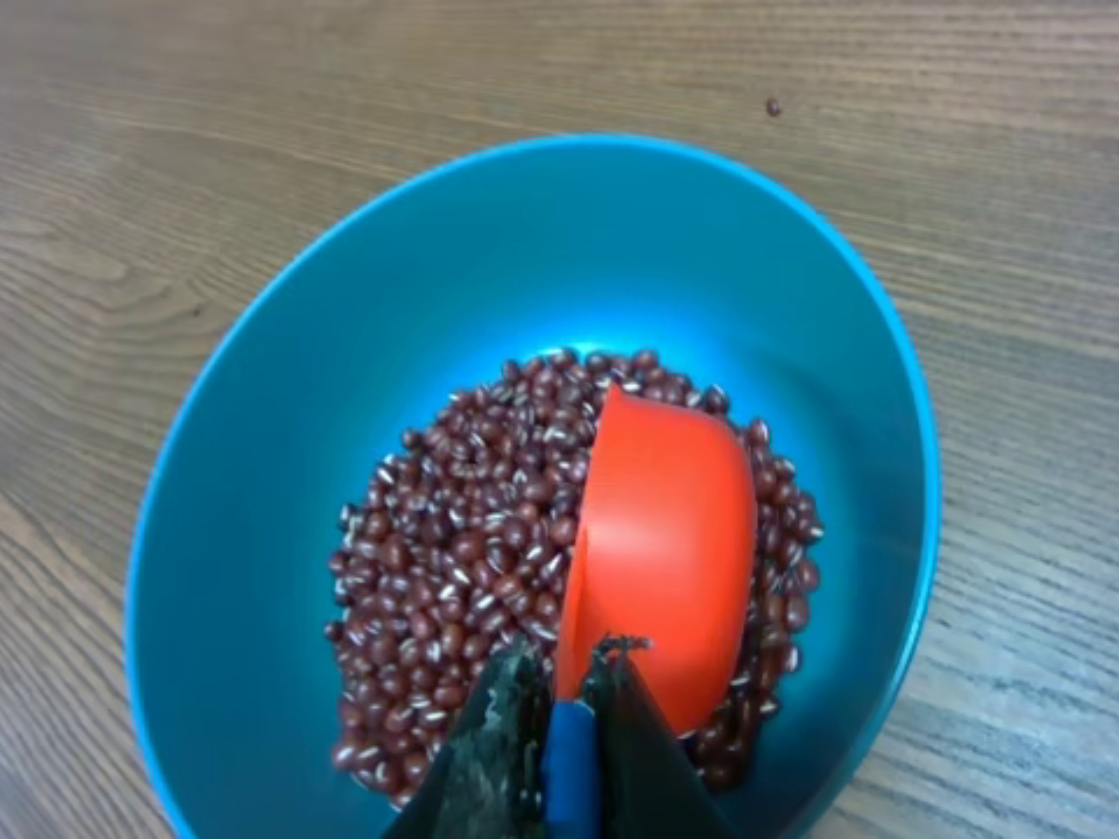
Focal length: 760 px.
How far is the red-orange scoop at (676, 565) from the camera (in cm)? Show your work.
True size ≈ 2.9 cm
Edge pixels: (576, 547), (748, 579)
Size in pixels = sqrt((748 - 576)^2 + (579 - 547)^2) = 175 px
Distance from the camera = focal length * true size / size in pixels = 760 * 2.9 / 175 = 12.6 cm
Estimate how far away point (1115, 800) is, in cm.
17.6
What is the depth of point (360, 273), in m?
0.197
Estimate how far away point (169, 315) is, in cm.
36.6
